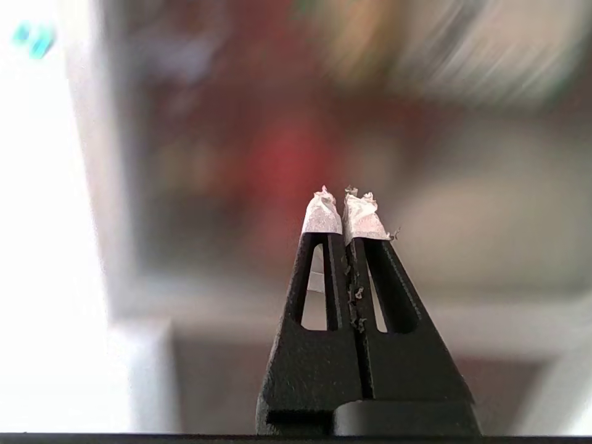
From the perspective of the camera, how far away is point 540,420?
58.1 cm

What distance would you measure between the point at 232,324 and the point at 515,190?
0.394 metres

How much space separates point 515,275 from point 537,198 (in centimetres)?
10.2

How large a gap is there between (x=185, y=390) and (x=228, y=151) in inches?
15.15

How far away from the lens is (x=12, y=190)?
0.726 metres

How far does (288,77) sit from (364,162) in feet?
0.405

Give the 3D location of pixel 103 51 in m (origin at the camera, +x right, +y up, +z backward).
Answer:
(-0.192, 0.170, -0.399)

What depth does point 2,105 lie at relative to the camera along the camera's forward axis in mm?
655

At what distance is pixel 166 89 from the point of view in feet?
1.383

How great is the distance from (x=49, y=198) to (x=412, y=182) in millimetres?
641

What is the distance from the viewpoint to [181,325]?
0.552 meters

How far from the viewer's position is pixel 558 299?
0.497 meters

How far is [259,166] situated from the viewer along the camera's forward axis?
1.490 ft

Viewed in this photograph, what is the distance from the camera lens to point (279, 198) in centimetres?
46.7

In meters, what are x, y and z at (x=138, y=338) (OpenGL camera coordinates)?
(-0.224, -0.165, -0.567)

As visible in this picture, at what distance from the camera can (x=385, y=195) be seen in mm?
461

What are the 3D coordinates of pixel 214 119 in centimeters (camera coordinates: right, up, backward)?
(-8.9, 11.1, -43.6)

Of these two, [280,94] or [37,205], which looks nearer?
[280,94]

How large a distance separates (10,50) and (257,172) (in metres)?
0.470
